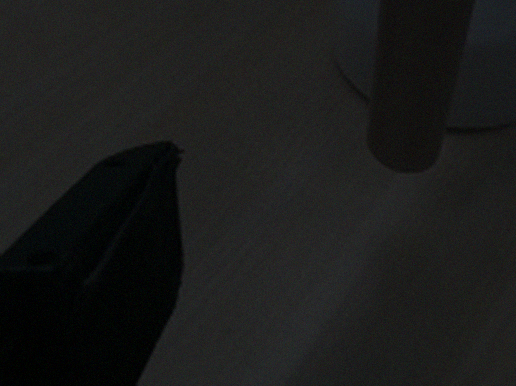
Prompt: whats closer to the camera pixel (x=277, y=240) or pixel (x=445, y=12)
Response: pixel (x=445, y=12)

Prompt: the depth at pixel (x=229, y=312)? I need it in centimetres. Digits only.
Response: 15.8

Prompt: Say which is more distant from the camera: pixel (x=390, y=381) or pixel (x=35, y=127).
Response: pixel (x=35, y=127)

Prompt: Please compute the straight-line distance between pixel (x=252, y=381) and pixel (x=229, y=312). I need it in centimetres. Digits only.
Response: 1.8

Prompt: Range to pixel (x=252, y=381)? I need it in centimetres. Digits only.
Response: 14.8

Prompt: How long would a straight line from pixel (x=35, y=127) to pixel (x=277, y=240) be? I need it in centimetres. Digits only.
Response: 8.4

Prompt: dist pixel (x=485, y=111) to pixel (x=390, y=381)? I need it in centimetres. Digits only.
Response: 8.1

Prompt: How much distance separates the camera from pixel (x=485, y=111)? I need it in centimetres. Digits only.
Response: 17.4

